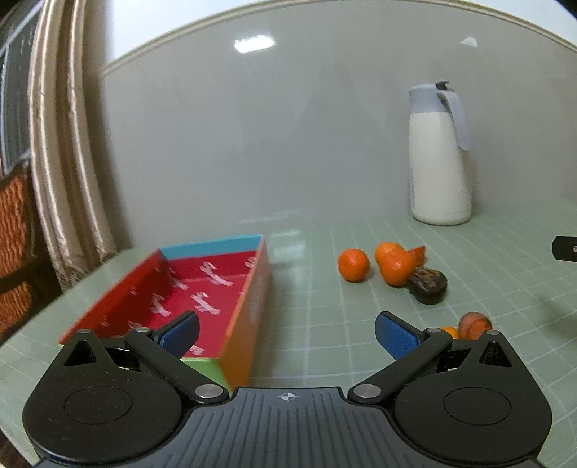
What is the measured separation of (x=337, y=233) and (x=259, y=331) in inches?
11.05

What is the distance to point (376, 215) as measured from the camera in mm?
570

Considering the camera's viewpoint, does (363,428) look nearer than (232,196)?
Yes

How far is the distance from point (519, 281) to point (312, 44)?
58.3 cm

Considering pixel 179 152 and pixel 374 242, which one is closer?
pixel 374 242

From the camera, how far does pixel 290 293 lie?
1.061 ft

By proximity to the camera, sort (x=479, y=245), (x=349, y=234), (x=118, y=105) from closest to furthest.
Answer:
(x=479, y=245) → (x=349, y=234) → (x=118, y=105)

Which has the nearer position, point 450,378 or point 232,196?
point 450,378

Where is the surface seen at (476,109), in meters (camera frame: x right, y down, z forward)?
(0.438, -0.325, 0.454)

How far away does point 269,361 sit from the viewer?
21.9cm

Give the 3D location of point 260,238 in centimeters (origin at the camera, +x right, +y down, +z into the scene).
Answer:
(-3.5, -1.2, 34.6)

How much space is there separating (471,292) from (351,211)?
14.46 inches

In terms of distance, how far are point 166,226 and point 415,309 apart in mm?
616

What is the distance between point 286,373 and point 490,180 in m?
0.64

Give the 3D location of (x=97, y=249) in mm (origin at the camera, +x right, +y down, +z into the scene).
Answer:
(-529, 3, 615)

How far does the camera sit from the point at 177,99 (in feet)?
1.76

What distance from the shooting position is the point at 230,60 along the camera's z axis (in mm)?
495

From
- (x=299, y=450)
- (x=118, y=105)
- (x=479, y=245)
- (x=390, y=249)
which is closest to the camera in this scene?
(x=299, y=450)

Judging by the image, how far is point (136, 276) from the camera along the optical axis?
1.007 feet

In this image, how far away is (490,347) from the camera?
7.2 cm

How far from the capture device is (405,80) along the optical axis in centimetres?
46.5

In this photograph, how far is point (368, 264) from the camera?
313 millimetres

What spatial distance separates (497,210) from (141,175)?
872mm
